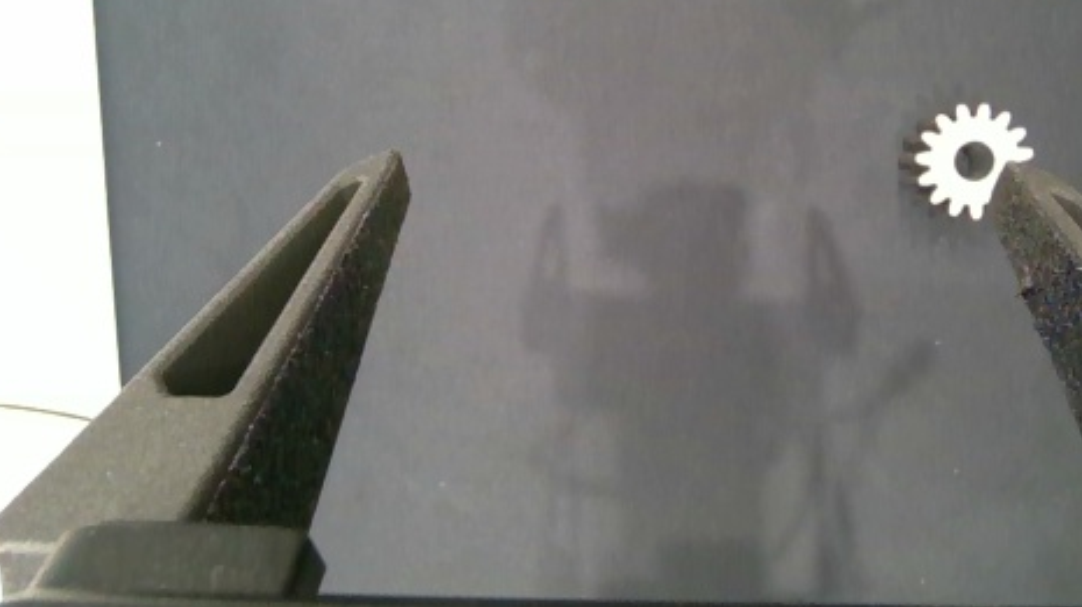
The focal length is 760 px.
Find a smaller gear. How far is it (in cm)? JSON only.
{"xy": [976, 136], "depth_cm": 27.7}
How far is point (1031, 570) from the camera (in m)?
0.305
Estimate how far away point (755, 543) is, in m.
0.313
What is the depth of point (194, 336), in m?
0.082
